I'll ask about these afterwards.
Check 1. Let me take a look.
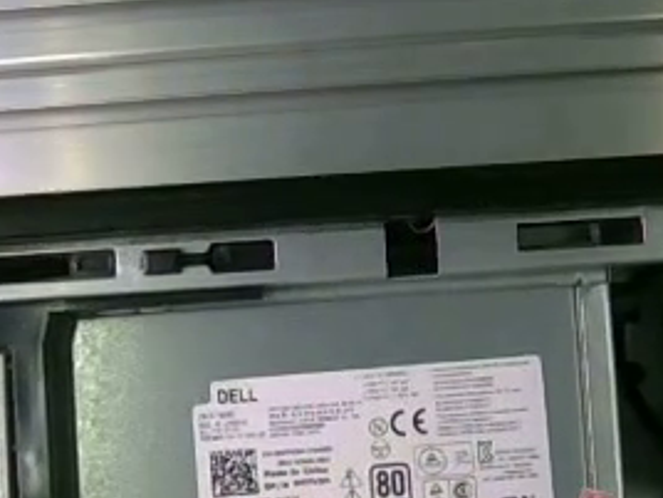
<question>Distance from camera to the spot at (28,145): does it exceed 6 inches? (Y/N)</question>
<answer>Y</answer>
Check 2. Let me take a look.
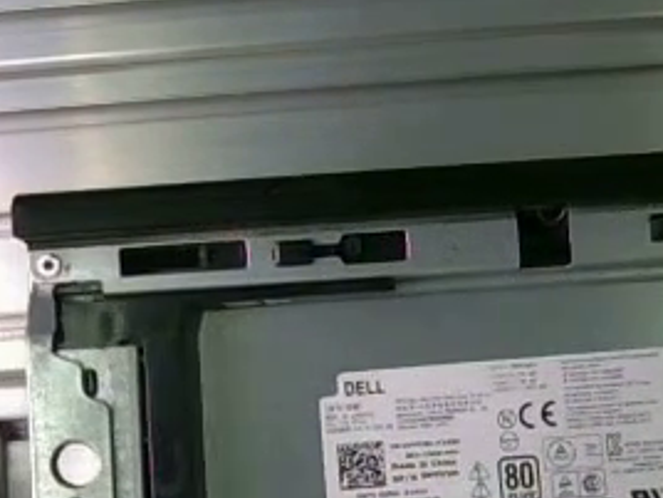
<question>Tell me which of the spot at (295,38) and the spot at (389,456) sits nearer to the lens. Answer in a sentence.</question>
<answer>The nearer one is the spot at (389,456).</answer>
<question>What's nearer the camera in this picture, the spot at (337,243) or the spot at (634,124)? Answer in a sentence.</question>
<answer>The spot at (337,243) is closer.</answer>
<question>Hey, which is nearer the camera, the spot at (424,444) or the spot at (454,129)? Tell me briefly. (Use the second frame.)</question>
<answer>the spot at (424,444)</answer>
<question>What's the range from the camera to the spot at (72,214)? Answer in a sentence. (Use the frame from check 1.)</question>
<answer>It's about 8.2 inches away.</answer>
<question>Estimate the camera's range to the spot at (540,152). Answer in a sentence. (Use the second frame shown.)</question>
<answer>The spot at (540,152) sits about 15.2 inches away.</answer>
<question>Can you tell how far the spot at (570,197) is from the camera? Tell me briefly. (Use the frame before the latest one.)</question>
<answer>Approximately 8.3 inches.</answer>
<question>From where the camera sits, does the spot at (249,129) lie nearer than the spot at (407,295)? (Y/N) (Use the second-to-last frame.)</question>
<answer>N</answer>
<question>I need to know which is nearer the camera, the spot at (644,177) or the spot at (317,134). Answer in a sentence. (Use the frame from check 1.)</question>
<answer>It looks like the spot at (644,177) is nearer.</answer>
